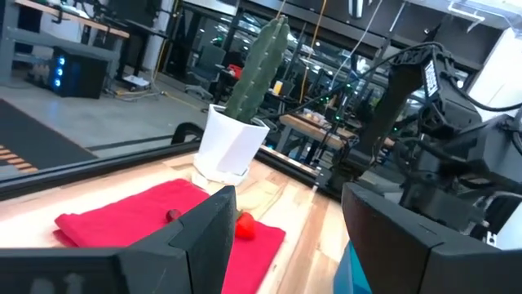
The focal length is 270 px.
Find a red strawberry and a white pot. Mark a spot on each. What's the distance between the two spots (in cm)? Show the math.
Red strawberry: at (245, 221), depth ~ 41.6 cm
White pot: at (232, 140), depth ~ 54.0 cm
Difference across the image ~ 13.7 cm
Depth difference = 54.0 - 41.6 = 12.4 cm
Straight-line distance = sqrt(difference across the image**2 + depth difference**2) = sqrt(13.7**2 + 12.4**2) = 18.5 cm
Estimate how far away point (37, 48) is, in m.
2.793
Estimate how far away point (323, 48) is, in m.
4.677
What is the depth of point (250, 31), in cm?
490.7
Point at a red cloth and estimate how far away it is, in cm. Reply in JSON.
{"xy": [115, 224], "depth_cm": 33.5}
